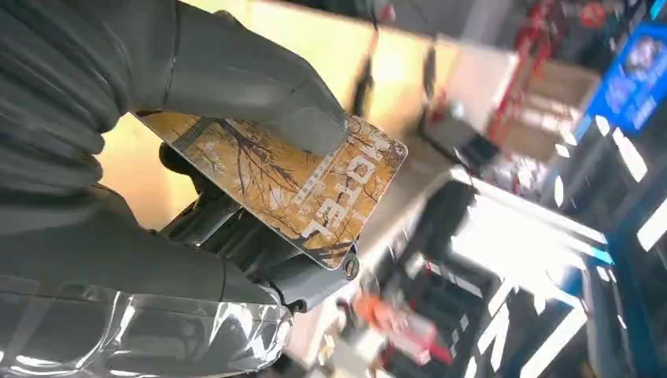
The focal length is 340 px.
Depth of the spot at pixel (356, 302) from the viewer, in cm? Leave out the unit. Answer: 64.5
